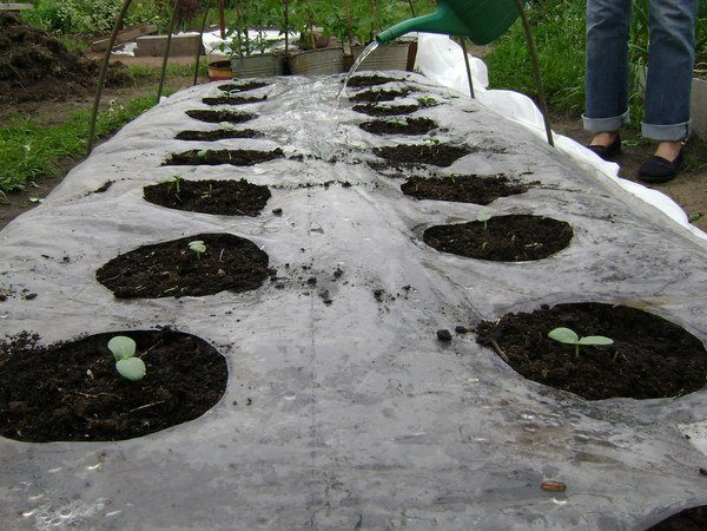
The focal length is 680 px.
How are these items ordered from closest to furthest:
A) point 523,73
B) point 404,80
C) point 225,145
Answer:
point 225,145 → point 404,80 → point 523,73

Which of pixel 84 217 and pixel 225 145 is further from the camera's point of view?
pixel 225 145

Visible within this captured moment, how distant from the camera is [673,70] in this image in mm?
3277

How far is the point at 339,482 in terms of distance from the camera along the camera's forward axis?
102cm

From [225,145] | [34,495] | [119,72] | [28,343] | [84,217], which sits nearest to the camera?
[34,495]

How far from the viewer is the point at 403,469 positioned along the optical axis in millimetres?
1053

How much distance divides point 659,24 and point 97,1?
986cm

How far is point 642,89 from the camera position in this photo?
4531mm

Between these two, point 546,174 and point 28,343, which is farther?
point 546,174

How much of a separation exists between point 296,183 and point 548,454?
5.34ft

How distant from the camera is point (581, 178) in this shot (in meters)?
2.55

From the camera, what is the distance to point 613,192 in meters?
2.58

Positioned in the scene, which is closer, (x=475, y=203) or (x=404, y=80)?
(x=475, y=203)

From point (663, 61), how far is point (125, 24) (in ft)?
31.3

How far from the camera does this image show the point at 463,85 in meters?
4.92

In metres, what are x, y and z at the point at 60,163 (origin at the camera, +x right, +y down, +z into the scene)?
(-1.94, -0.67, 4.48)

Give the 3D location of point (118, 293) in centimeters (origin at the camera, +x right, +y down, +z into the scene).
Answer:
(-58, 7, 167)

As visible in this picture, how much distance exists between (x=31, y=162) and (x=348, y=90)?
6.58 ft

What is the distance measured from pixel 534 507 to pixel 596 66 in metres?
3.14

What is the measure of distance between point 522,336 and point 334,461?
1.92ft

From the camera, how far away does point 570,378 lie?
4.40 ft

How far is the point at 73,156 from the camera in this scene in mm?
4613

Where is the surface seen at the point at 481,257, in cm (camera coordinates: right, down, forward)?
(36, -2, 189)
